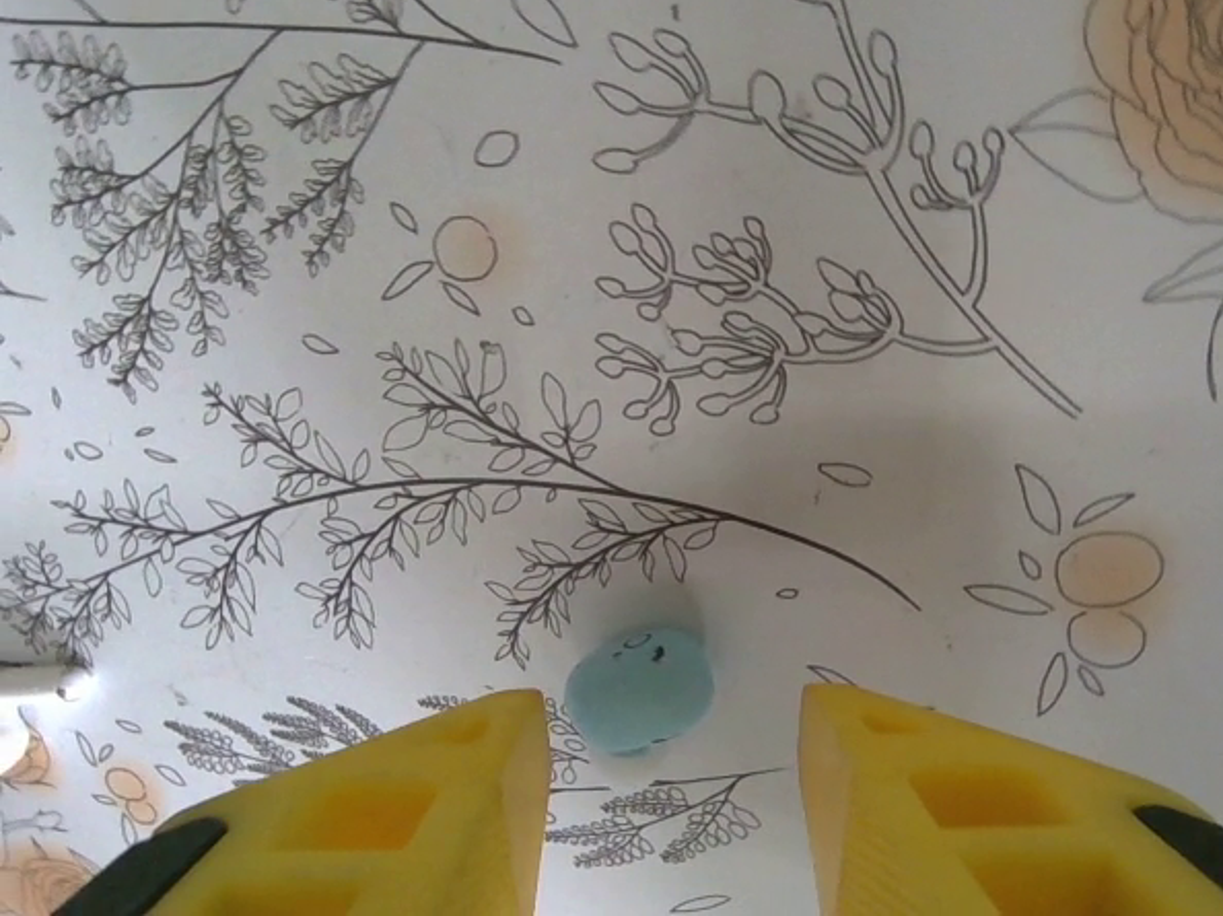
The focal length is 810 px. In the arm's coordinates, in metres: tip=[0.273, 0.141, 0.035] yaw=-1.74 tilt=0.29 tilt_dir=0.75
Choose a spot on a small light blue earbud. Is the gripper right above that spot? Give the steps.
Small light blue earbud: pixel (643, 688)
Where the gripper would land: (711, 620)
Gap right in the picture ≈ -0.009 m
Gap up in the picture ≈ -0.008 m
Picture right, in the arm's axes = (cos(yaw), sin(yaw)) = (cos(-1.74), sin(-1.74)) = (-0.168, -0.986)
Picture up, in the arm's axes = (-sin(yaw), cos(yaw)) = (0.986, -0.168)
Move = gap right × picture right + gap up × picture up = -0.009 × (-0.168, -0.986) + (-0.008) × (0.986, -0.168) = (-0.006, 0.010) m
New position = tip + move = (0.273, 0.141) + (-0.006, 0.010) = (0.267, 0.151) m
Distance to move = √((-0.006)² + 0.010²) = 0.012 m
Lined up (within 0.02 m)? 0.012 < 0.02, so yes
